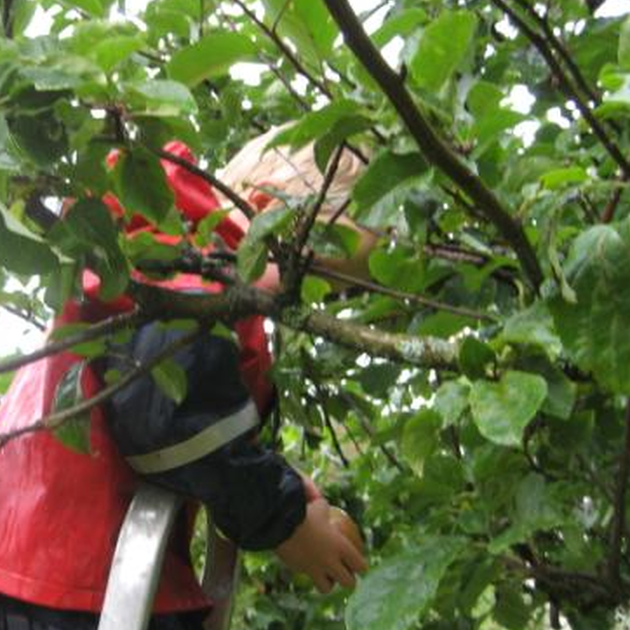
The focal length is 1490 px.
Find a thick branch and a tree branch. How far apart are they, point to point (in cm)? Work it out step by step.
Thick branch: pixel (298, 319), depth ≈ 121.0 cm
Tree branch: pixel (44, 420), depth ≈ 125.9 cm
Offset across the image ≈ 22.8 cm
Depth offset = 125.9 - 121.0 = 4.9 cm
Straight-line distance = √(offset across the image² + depth offset²) = √(22.8² + 4.9²) = 23.3 cm
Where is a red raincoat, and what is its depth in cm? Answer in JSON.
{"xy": [60, 488], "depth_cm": 140.6}
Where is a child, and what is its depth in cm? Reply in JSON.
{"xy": [86, 498], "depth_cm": 140.2}
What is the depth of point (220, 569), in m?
1.60
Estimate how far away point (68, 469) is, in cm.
140.9
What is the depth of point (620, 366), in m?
0.95
